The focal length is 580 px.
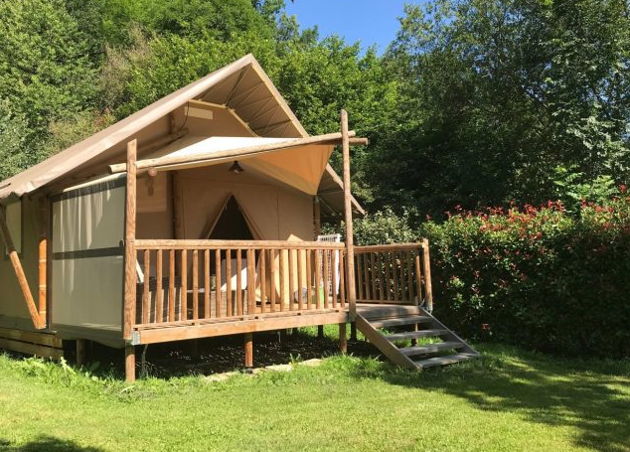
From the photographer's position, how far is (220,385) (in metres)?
6.54

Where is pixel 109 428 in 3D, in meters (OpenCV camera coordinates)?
(-1.70, 1.68, 4.80)

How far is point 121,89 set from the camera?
27208mm

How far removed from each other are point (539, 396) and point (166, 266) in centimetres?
589

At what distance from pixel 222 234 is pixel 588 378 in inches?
249

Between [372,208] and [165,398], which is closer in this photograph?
[165,398]

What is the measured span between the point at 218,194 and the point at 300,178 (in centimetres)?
143

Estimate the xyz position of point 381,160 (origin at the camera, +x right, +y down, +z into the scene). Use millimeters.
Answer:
(2560, -2547, 22556)

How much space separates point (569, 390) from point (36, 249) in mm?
7120

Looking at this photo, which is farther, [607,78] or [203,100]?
[607,78]

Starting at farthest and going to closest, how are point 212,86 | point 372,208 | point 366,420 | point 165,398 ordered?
point 372,208 > point 212,86 > point 165,398 > point 366,420

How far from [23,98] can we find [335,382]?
22.6 meters

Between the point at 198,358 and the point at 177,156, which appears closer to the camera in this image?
the point at 177,156

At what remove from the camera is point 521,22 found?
56.3ft

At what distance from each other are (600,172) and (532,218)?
22.1 feet

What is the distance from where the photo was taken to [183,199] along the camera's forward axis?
940 centimetres

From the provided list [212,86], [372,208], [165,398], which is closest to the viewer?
[165,398]

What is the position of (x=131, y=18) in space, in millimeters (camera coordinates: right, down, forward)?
(-9536, -10800, 29926)

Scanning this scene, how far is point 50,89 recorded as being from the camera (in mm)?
24721

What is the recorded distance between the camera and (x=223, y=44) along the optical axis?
26.3m

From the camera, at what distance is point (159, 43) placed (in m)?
26.2

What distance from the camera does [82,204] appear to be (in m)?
7.18

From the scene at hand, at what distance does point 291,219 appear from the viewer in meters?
10.8
